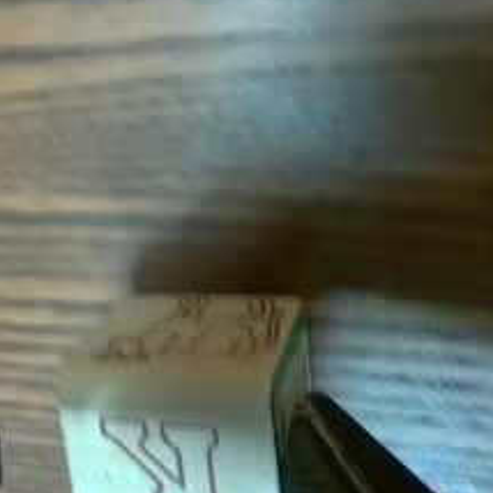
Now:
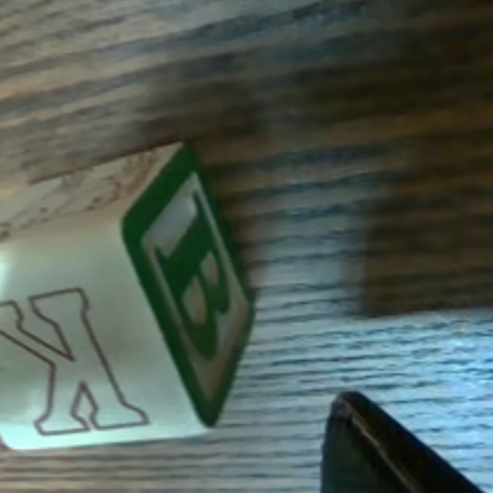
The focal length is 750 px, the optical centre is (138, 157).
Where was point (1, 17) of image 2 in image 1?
[131, 142]
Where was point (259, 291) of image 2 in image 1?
hidden
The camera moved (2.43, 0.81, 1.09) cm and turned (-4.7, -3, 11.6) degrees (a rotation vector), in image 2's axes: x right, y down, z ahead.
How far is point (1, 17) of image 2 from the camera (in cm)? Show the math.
Match in image 1: (131, 142)
Lens distortion: small
With the camera's turn undone = (131, 142) rotated by (4.7, 3, -11.6) degrees = (161, 78)
Shift in x = 161 − 1 = 160 px
Pixels from centre = 161 − 138 = 23 px
Depth = (focal length × move right − pixels from centre × move ahead) ÷ shift = (750 × 2.43 − 23 × 1.09) ÷ 160 = (1822.5 − 25.07) ÷ 160 = 1797.43 ÷ 160 = 11.2 cm
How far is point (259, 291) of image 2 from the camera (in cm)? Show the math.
Match in image 1: hidden, so can't triangulate
Depth by eye ≈ 11.4 cm
